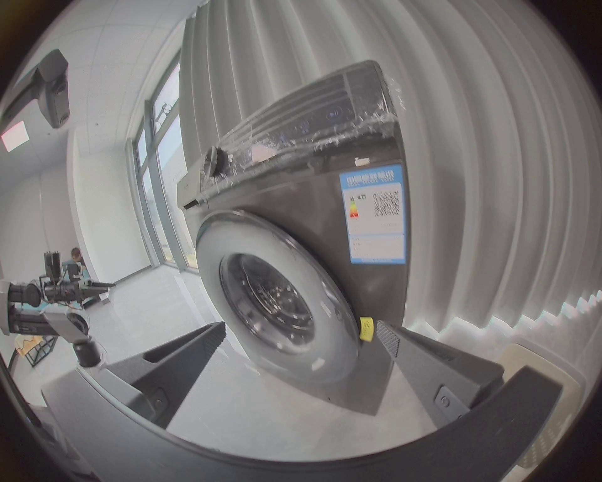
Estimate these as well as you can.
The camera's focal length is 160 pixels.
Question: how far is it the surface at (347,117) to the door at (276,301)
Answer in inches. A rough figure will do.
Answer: 20 in

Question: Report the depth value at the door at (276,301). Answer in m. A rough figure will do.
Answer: 0.50 m

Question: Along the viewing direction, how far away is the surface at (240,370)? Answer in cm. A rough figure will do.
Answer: 62 cm

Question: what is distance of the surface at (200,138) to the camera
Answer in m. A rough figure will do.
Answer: 0.81 m

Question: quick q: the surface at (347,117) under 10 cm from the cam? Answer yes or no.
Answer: no

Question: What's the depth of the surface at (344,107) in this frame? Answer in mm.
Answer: 138 mm

